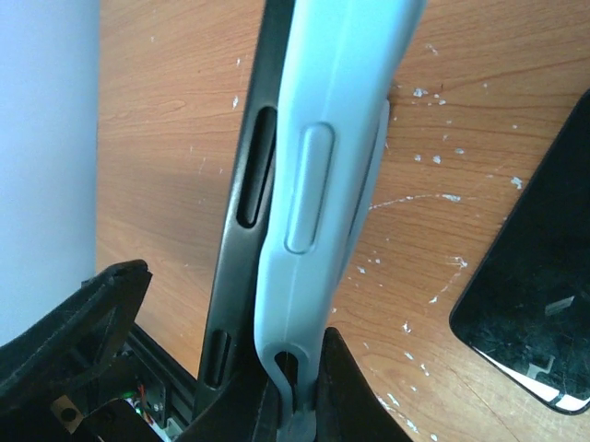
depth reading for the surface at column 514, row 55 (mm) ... 185
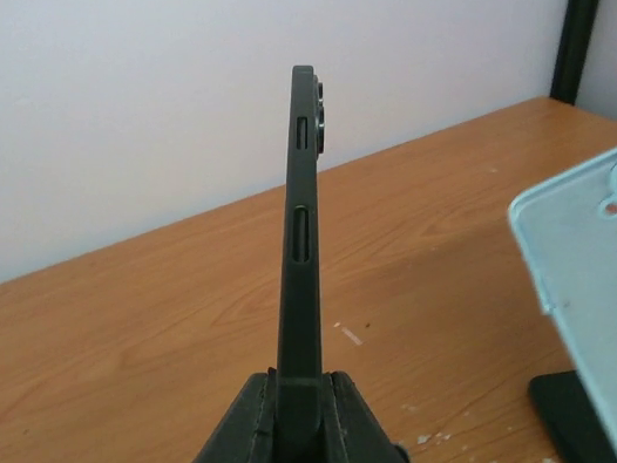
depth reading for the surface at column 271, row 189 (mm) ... 620
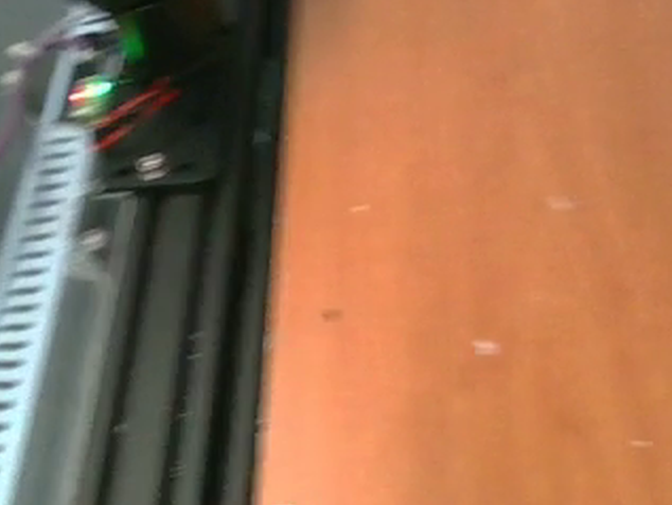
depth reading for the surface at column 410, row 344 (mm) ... 378
